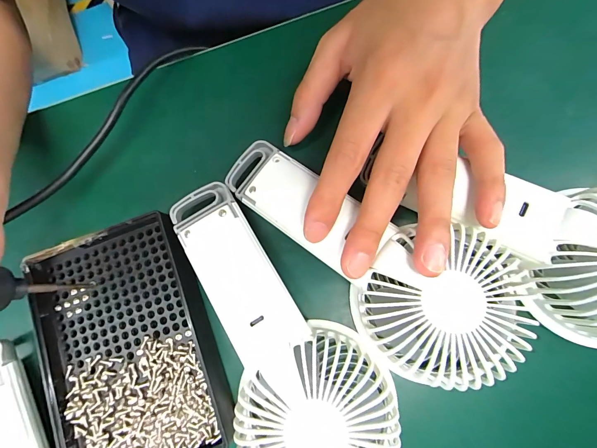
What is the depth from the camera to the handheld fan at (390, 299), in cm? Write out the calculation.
Edges: (238, 198), (537, 323)
Actual size parallel to the image plane ≈ 18.5 cm
Size in pixels = √((537 − 238)² + (323 − 198)²) = 324 px
Focal length ≈ 300 px
Distance = focal length × actual size ÷ size in pixels = 300 × 18.5 ÷ 324 = 17.1 cm
